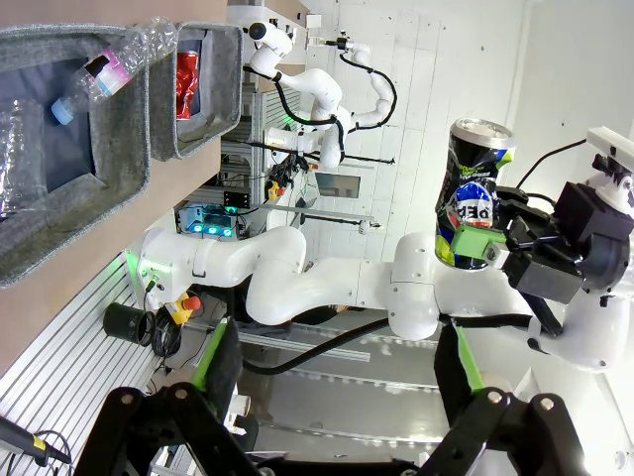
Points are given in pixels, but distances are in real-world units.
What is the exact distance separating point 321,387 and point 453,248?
10.320 ft

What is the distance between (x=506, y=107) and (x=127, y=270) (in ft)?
10.64

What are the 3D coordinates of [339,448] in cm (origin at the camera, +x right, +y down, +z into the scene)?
(14.7, 162.6, 253.1)

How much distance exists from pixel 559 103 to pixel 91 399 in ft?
9.76

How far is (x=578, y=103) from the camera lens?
183.6 cm

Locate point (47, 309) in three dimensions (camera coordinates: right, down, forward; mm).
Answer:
(-351, 86, 361)

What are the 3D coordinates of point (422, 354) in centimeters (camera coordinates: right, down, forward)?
(106.4, 116.3, 354.3)

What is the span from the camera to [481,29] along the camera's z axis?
255.1 centimetres

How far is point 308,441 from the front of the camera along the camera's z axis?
2.58 m

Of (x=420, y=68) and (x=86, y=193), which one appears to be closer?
(x=86, y=193)

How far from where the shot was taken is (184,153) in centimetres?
54.4

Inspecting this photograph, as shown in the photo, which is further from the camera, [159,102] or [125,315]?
[125,315]

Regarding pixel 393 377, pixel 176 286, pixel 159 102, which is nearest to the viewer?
pixel 159 102

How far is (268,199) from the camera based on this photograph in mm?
1978

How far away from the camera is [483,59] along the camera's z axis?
2.67 meters

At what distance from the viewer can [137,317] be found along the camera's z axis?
27.93 inches

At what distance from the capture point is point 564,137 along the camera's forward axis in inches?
79.70

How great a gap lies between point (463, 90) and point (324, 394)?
2992 mm

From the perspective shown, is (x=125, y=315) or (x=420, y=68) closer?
(x=125, y=315)

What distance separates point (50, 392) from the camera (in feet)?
1.63

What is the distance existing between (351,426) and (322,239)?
194.0 cm

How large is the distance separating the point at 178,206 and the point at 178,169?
1844mm

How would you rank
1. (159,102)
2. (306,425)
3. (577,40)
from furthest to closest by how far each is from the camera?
(306,425) → (577,40) → (159,102)
